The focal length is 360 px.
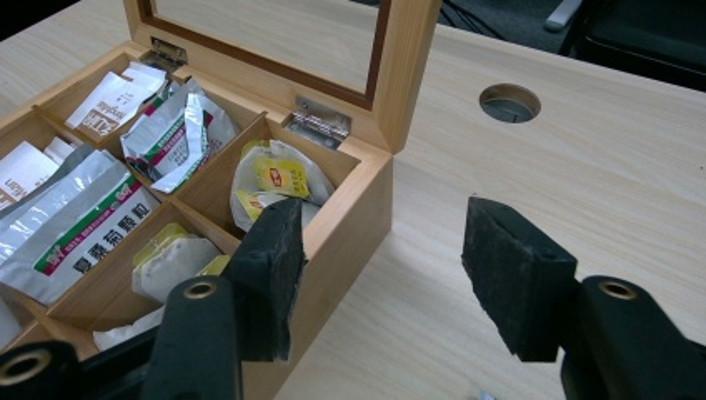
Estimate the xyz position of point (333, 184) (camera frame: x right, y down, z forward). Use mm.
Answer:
(-11, -9, 212)

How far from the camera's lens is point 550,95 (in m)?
0.31

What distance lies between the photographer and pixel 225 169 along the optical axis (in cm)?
19.9

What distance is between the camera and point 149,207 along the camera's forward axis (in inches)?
7.56

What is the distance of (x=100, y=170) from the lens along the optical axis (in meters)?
0.18

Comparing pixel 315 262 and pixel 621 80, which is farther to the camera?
pixel 621 80

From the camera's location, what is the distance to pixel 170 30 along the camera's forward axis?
0.24 metres

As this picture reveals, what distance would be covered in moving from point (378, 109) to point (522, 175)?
0.460 feet

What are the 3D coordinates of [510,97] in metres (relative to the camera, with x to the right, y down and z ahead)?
(0.141, -0.091, 0.322)

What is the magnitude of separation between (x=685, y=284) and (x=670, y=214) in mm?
50

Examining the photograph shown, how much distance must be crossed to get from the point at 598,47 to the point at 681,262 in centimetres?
68.8

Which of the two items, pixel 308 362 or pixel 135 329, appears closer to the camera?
pixel 135 329

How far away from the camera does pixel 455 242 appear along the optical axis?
236 millimetres

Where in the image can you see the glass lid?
[275,39]

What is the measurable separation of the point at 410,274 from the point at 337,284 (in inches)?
2.03

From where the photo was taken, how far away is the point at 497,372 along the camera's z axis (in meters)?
0.19

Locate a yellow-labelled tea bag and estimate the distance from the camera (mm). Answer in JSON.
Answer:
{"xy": [278, 179], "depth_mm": 212}

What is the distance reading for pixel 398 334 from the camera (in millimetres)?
206

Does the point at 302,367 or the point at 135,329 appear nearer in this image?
the point at 135,329
